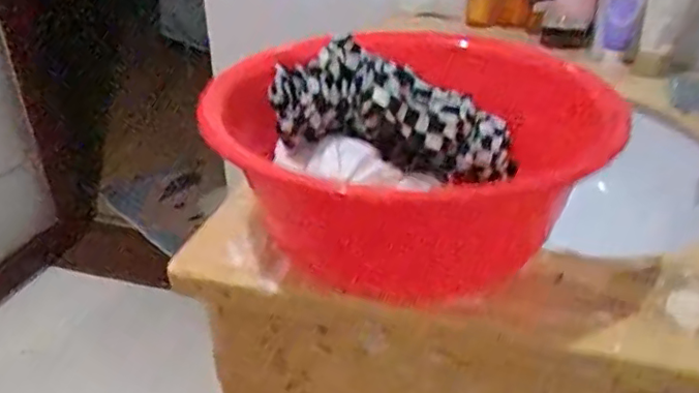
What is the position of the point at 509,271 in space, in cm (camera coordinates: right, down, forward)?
(10.5, 4.9, 41.7)

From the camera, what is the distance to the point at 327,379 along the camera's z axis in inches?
21.55

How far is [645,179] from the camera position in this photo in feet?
2.41

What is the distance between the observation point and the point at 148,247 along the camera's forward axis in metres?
0.49

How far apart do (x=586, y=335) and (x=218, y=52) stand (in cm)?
111.0

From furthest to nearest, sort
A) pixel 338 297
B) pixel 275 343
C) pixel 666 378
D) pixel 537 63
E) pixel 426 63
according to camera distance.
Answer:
pixel 426 63
pixel 537 63
pixel 275 343
pixel 338 297
pixel 666 378

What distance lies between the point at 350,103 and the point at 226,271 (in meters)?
0.17

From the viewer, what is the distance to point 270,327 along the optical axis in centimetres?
52.1

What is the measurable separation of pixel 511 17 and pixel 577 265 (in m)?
0.63

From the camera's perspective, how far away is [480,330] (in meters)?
0.45

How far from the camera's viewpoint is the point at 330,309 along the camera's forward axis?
0.49 m

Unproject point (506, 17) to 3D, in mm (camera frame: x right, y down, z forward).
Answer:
(256, -294, 1036)

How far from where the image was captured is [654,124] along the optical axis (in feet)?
2.28

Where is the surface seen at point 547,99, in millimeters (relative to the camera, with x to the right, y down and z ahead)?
(204, -100, 653)

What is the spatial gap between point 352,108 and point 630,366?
0.28 m

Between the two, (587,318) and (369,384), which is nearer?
(587,318)

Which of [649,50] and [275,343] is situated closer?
[275,343]

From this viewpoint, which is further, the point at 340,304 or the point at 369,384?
the point at 369,384

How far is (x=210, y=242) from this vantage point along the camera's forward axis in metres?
0.53

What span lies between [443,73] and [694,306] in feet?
1.10

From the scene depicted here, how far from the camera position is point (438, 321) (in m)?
0.46

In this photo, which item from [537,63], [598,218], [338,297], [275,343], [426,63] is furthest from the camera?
[598,218]

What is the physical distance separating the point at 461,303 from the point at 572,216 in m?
0.44
